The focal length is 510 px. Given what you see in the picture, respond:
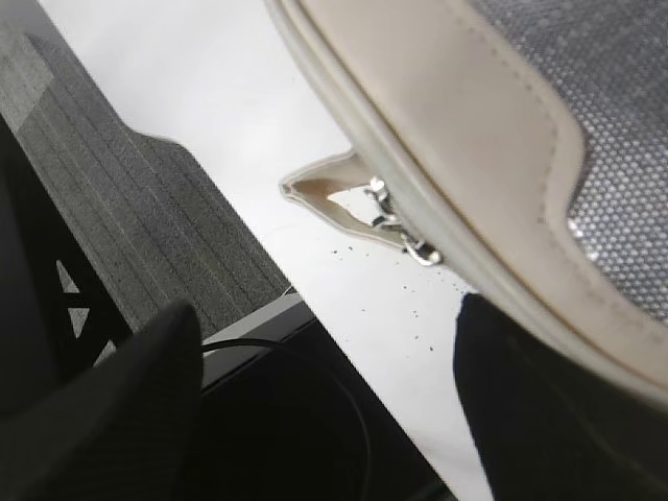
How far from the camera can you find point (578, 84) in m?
0.097

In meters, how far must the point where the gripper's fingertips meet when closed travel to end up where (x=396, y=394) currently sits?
0.137

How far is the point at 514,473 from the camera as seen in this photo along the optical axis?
92 mm

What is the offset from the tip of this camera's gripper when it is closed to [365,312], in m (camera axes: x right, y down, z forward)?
(0.016, 0.015, 0.133)

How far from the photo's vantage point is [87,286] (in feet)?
1.380

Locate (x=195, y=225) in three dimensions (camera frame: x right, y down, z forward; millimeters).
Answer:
(-315, -13, 1149)

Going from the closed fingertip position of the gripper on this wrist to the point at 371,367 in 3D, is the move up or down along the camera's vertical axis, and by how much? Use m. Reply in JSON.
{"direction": "down", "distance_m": 0.041}

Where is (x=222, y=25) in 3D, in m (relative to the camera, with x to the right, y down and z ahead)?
(-0.069, -0.125, 0.313)

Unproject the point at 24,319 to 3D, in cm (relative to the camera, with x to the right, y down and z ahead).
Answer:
(-22.7, 6.4, 37.7)

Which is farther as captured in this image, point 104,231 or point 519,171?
point 104,231

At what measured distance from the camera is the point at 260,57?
0.973ft

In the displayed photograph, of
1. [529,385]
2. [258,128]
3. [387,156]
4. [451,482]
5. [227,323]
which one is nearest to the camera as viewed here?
[529,385]

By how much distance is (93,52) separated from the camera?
36.6 cm

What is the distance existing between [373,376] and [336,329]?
0.029 metres

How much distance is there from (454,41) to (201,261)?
107.9 centimetres

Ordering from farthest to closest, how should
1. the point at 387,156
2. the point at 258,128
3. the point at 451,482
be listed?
the point at 258,128 → the point at 451,482 → the point at 387,156

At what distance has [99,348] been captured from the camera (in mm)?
421

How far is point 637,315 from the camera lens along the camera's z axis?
0.087 meters

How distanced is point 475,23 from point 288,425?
0.417 metres

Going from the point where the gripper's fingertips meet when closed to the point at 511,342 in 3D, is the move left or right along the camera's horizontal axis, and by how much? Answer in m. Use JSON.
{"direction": "right", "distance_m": 0.033}

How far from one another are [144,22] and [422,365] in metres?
0.284

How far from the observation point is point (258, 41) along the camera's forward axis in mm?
299

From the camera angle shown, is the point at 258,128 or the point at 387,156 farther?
the point at 258,128

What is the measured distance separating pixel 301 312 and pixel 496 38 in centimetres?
69.4

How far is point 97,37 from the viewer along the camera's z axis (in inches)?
14.40

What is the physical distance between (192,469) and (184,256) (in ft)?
2.487

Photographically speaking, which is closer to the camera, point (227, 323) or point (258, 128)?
point (258, 128)
